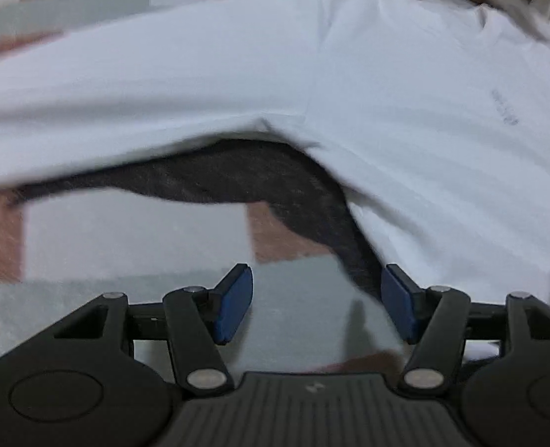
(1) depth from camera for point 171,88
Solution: about 22.9 centimetres
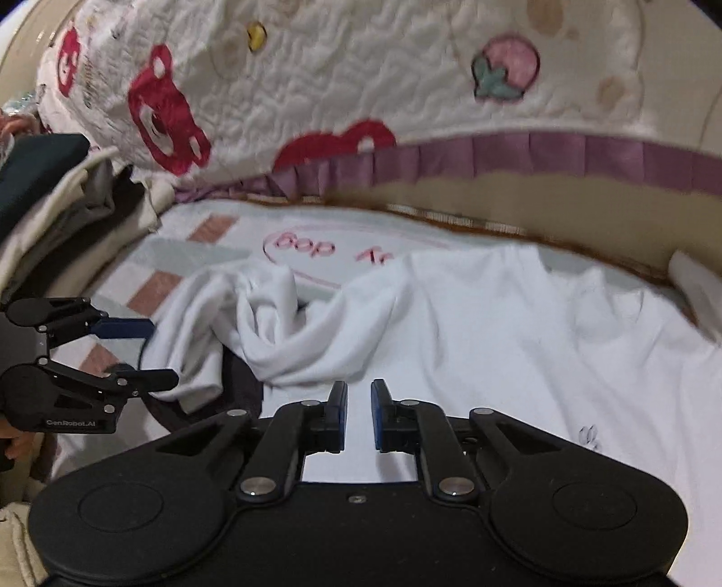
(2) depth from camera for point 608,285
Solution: about 28.7 centimetres
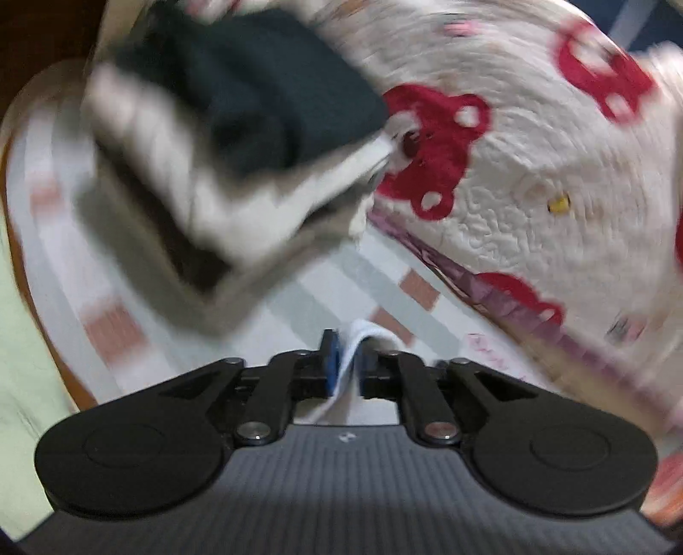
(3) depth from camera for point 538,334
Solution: about 52.9 centimetres
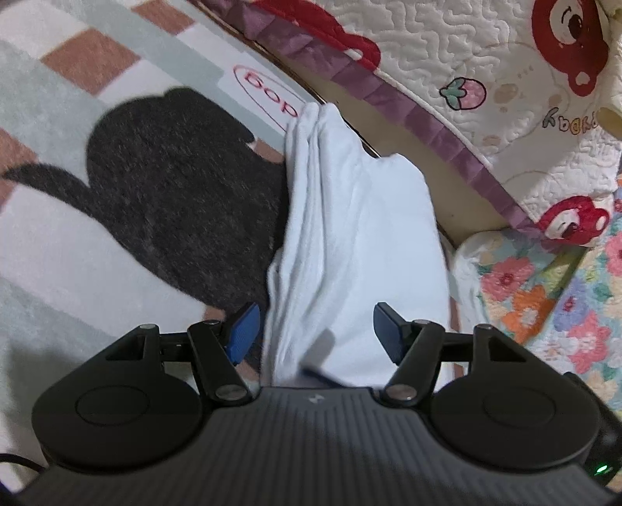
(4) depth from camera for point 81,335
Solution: about 9.9 centimetres
